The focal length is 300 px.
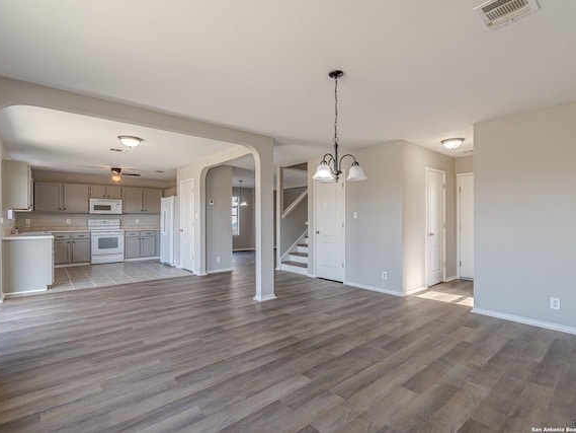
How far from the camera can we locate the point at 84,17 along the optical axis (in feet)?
6.41

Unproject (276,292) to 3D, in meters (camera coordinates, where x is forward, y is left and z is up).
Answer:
(5.09, 0.18, -1.28)

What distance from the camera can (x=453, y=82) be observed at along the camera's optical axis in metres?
2.78

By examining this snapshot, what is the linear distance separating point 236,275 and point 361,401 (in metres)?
4.88

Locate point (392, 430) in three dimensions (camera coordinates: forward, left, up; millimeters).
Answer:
(1793, -627, -1281)

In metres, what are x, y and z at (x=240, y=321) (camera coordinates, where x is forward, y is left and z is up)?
(3.69, 0.58, -1.28)

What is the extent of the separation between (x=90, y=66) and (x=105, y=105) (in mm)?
751

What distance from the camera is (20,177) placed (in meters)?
5.15

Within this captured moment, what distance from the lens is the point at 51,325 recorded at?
363 centimetres

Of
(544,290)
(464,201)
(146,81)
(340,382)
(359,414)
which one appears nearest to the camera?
(359,414)

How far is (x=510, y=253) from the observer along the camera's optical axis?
3.67 metres

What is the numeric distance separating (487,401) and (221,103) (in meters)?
3.55

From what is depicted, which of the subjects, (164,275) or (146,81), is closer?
(146,81)

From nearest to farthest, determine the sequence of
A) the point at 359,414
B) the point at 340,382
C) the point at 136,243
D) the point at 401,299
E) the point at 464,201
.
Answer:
1. the point at 359,414
2. the point at 340,382
3. the point at 401,299
4. the point at 464,201
5. the point at 136,243

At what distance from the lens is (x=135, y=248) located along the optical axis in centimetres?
896

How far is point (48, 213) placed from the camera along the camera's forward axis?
833 cm

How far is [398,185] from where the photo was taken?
15.9ft

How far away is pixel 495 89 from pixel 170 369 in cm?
396

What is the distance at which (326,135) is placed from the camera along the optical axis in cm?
457

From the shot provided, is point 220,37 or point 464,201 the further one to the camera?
point 464,201

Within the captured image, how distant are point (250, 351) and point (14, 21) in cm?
305

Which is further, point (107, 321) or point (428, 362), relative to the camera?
point (107, 321)

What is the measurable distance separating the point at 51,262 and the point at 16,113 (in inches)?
106
